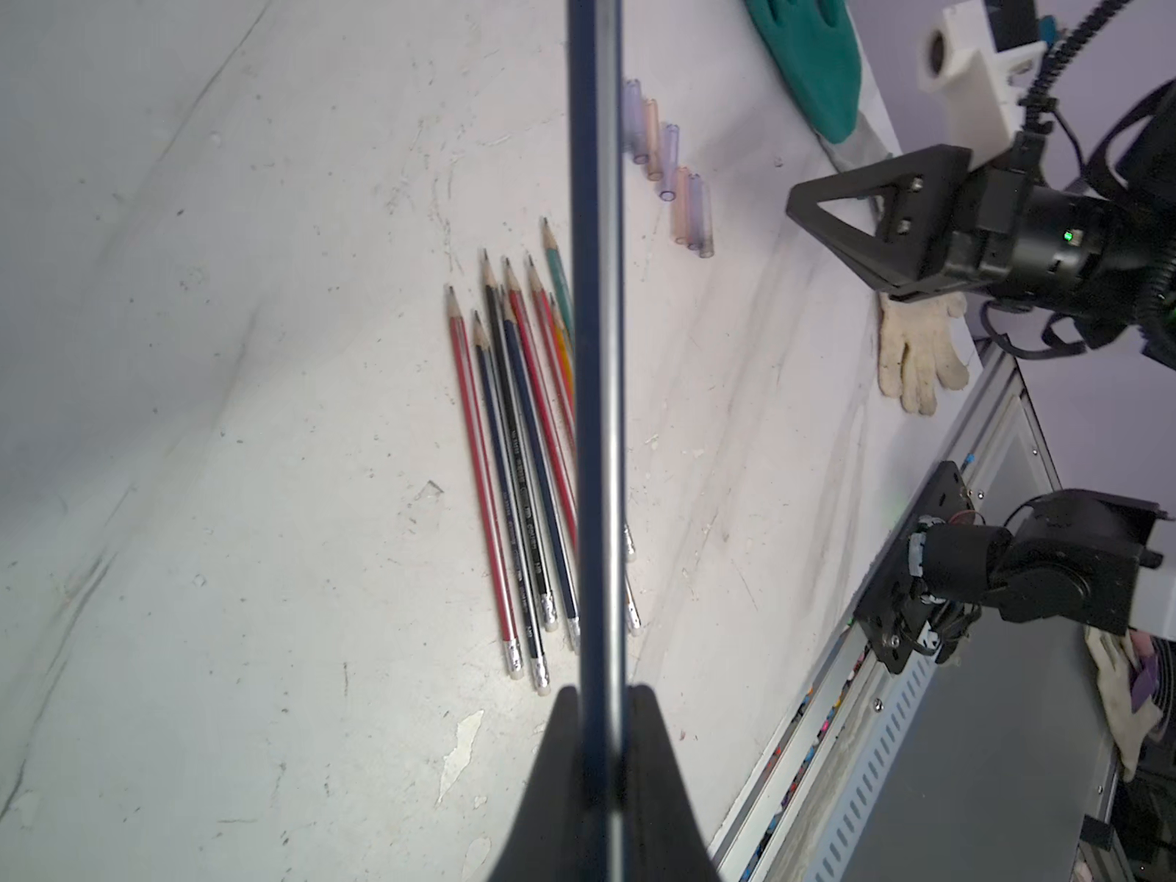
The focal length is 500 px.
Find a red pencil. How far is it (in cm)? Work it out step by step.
Pixel: (453, 304)
Endpoints: (450, 288), (516, 677)
Apparent size = sqrt((516 - 450)**2 + (677 - 288)**2) = 395 px
Actual size ~ 18.5 cm
Depth = focal length * actual size / apparent size = 500 * 18.5 / 395 = 23.4 cm
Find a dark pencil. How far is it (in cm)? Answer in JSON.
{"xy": [482, 338], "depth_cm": 25.3}
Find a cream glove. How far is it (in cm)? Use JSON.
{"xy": [918, 356], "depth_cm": 46.9}
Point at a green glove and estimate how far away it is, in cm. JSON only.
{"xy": [805, 29], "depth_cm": 39.8}
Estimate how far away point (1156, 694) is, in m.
0.726
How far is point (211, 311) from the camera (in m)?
0.199
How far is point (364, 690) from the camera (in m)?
0.217
